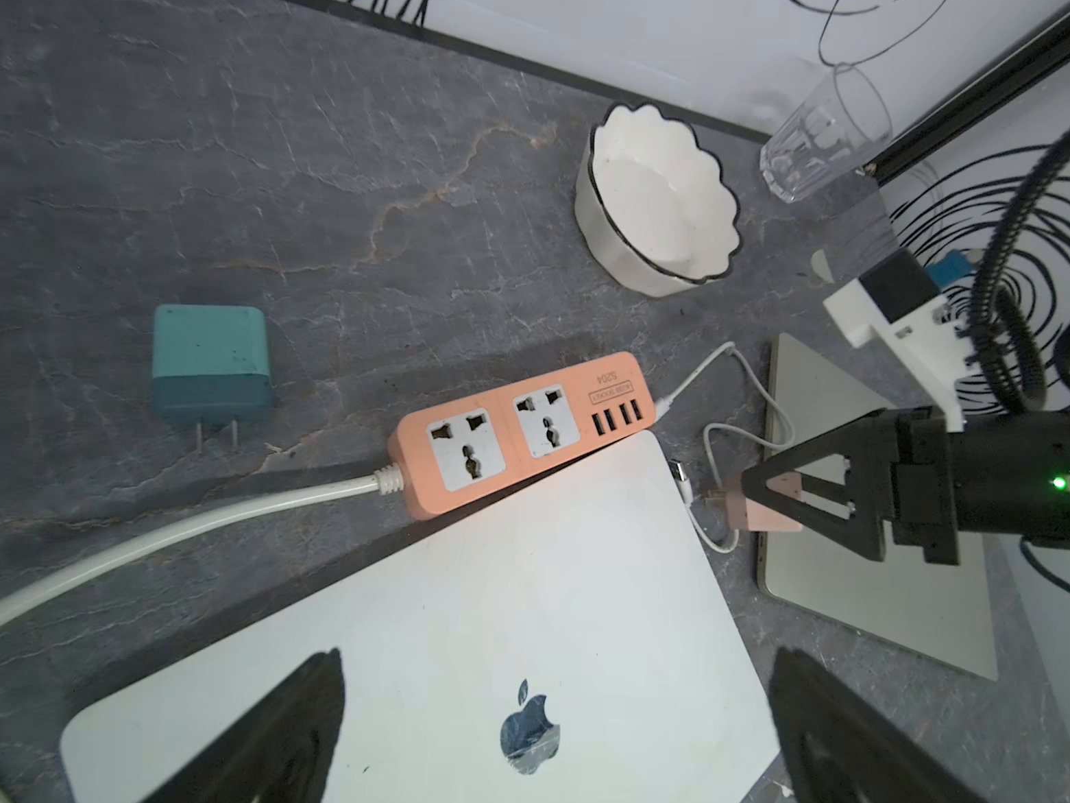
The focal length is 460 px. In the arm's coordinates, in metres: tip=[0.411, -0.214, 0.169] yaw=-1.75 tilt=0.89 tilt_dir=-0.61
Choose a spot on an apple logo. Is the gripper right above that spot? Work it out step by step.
Apple logo: pixel (529, 736)
Going straight down, the gripper lands at: (412, 616)
Offset right in the picture ~ 0.062 m
Offset up in the picture ~ -0.055 m
Picture right, in the arm's axes = (cos(yaw), sin(yaw)) = (cos(-1.75), sin(-1.75)) = (-0.178, -0.984)
Picture up, in the arm's axes = (-sin(yaw), cos(yaw)) = (0.984, -0.178)
Move = offset right * picture right + offset up * picture up = 0.062 * (-0.178, -0.984) + (-0.055) * (0.984, -0.178) = (-0.065, -0.051) m
New position = tip + move = (0.411, -0.214) + (-0.065, -0.051) = (0.346, -0.265) m
Distance to move = sqrt((-0.065)**2 + (-0.051)**2) = 0.083 m
Lined up (within 0.02 m)? 0.083 >= 0.02, so no
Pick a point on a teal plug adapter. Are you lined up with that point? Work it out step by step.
Teal plug adapter: pixel (210, 342)
Going straight down, the gripper lands at: (412, 616)
Offset right in the picture ~ -0.098 m
Offset up in the picture ~ 0.108 m
Picture right, in the arm's axes = (cos(yaw), sin(yaw)) = (cos(-1.75), sin(-1.75)) = (-0.178, -0.984)
Picture up, in the arm's axes = (-sin(yaw), cos(yaw)) = (0.984, -0.178)
Move = offset right * picture right + offset up * picture up = -0.098 * (-0.178, -0.984) + 0.108 * (0.984, -0.178) = (0.124, 0.077) m
New position = tip + move = (0.411, -0.214) + (0.124, 0.077) = (0.535, -0.137) m
Distance to move = sqrt(0.124**2 + 0.077**2) = 0.146 m
Lined up (within 0.02 m)? 0.146 >= 0.02, so no
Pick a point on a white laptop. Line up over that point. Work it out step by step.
White laptop: pixel (561, 593)
Going straight down, the gripper lands at: (412, 616)
Offset right in the picture ~ 0.080 m
Offset up in the picture ~ 0.008 m
Picture right, in the arm's axes = (cos(yaw), sin(yaw)) = (cos(-1.75), sin(-1.75)) = (-0.178, -0.984)
Picture up, in the arm's axes = (-sin(yaw), cos(yaw)) = (0.984, -0.178)
Move = offset right * picture right + offset up * picture up = 0.080 * (-0.178, -0.984) + 0.008 * (0.984, -0.178) = (-0.006, -0.080) m
New position = tip + move = (0.411, -0.214) + (-0.006, -0.080) = (0.405, -0.294) m
Distance to move = sqrt((-0.006)**2 + (-0.080)**2) = 0.080 m
Lined up already (within 0.02 m)? 0.080 >= 0.02, so no
